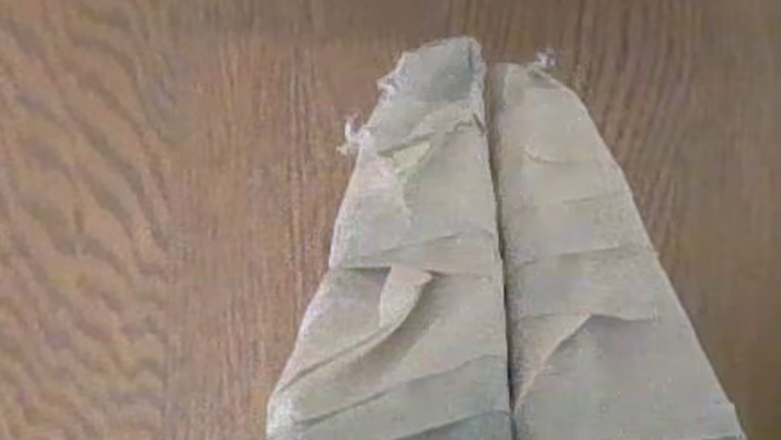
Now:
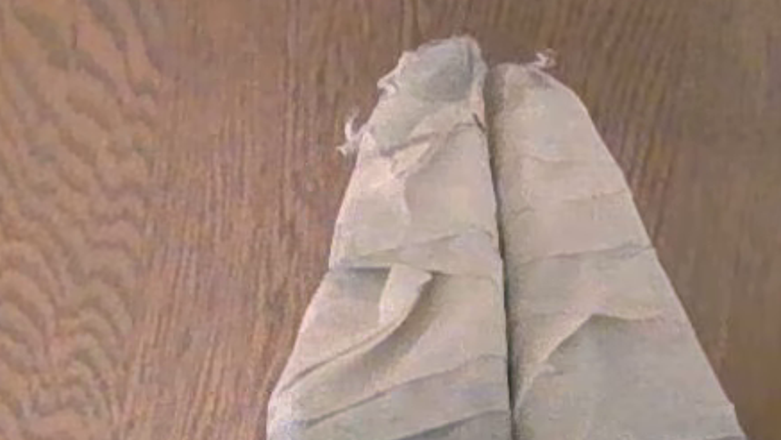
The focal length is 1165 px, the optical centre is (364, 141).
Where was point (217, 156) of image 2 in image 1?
[230, 329]
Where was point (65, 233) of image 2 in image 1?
[87, 415]
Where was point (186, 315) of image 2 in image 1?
out of view
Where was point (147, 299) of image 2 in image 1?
out of view
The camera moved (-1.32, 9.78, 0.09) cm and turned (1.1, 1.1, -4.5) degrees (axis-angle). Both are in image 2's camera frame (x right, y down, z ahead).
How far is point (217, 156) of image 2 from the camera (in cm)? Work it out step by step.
In image 1: (230, 329)
Lens distortion: small
With the camera's turn undone = (230, 329) rotated by (-1.1, -1.1, 4.5) degrees = (192, 340)
Parallax in y = 340 − 156 = 184 px
Pixels from centre = 340 − 141 = 199 px
Depth = (focal length × move down − pixels from centre × move ahead) / parallax = (1165 × 9.78 − 199 × 0.09) / 184 = (11393.7 − 17.91) / 184 = 11375.79 / 184 = 61.8 cm
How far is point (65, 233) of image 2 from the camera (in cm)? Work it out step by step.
In image 1: (87, 415)
Lens distortion: small
With the camera's turn undone = (87, 415) rotated by (-1.1, -1.1, 4.5) degrees = (40, 416)
Parallax in y = 416 − 233 = 183 px
Pixels from centre = 416 − 141 = 275 px
Depth = (focal length × move down − pixels from centre × move ahead) / parallax = (1165 × 9.78 − 275 × 0.09) / 183 = (11393.7 − 24.75) / 183 = 11368.95 / 183 = 62.1 cm
